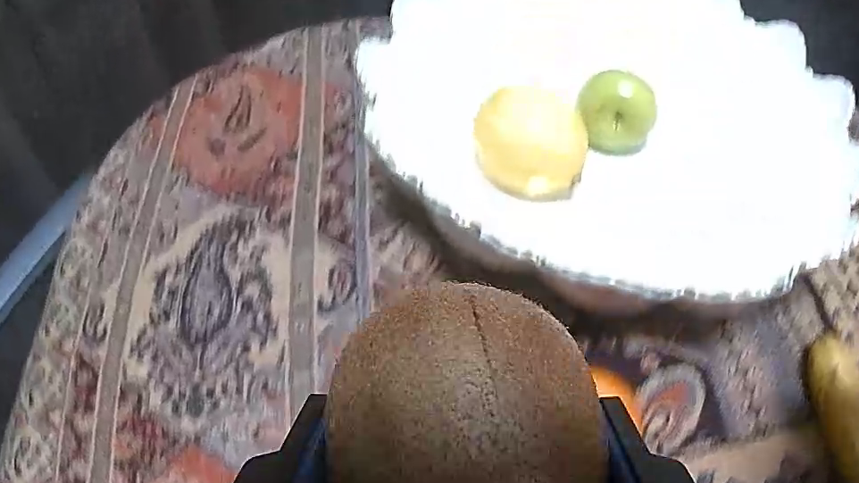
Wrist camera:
Looking from the camera, where would a wedge on the brown kiwi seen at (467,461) stop it from drifting sideways into the apple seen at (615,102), right or left?
right
If the brown kiwi were nudged slightly leftward in the image, would it get farther sideways from the apple?
yes
In a depth image where larger numbers mean farther from the camera, which would have the larger value, the brown kiwi or the apple?
the apple
If a point cloud filter discards everything nearer than a cutoff distance, which of the lemon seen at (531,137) or the brown kiwi could survive while the other is cut?
the lemon
If the camera pans left, does the patterned cloth seen at (238,230) leave the frame later or earlier than whatever is at the centre right now?
later
